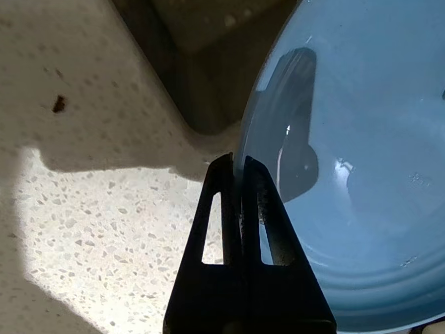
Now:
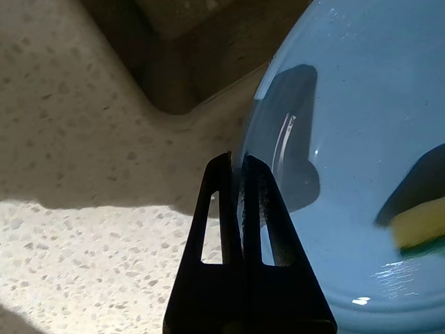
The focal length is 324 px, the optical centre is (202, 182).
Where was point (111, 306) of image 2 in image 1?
[142, 296]
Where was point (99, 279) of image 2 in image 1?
[134, 272]
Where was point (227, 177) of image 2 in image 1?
on the gripper
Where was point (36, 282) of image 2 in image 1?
[81, 273]
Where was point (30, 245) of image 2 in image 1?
[80, 242]
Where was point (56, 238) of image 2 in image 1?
[102, 236]
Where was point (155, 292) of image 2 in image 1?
hidden
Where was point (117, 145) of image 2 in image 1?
[161, 161]
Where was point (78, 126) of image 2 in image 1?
[131, 145]
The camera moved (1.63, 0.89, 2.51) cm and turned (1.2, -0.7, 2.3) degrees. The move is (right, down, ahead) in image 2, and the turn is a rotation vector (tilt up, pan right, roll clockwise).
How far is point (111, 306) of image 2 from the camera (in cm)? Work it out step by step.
Match in image 1: (142, 296)
Lens distortion: small
With the camera's turn undone = (142, 296) rotated by (-1.2, 0.7, -2.3) degrees = (150, 306)
Shift in x = 150 - 111 = 39 px
Pixels from centre = 150 - 202 = -52 px
Depth = (focal length * move right - pixels from centre * move ahead) / shift = (324 * 1.63 - (-52) * 2.51) / 39 = (528.12 - (-130.52)) / 39 = 658.64 / 39 = 16.9 cm
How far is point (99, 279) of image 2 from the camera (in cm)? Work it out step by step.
Match in image 1: (134, 272)
Lens distortion: small
With the camera's turn undone = (134, 272) rotated by (-1.2, 0.7, -2.3) degrees = (142, 282)
Shift in x = 142 - 99 = 43 px
Pixels from centre = 142 - 202 = -60 px
Depth = (focal length * move right - pixels from centre * move ahead) / shift = (324 * 1.63 - (-60) * 2.51) / 43 = (528.12 - (-150.6)) / 43 = 678.72 / 43 = 15.8 cm
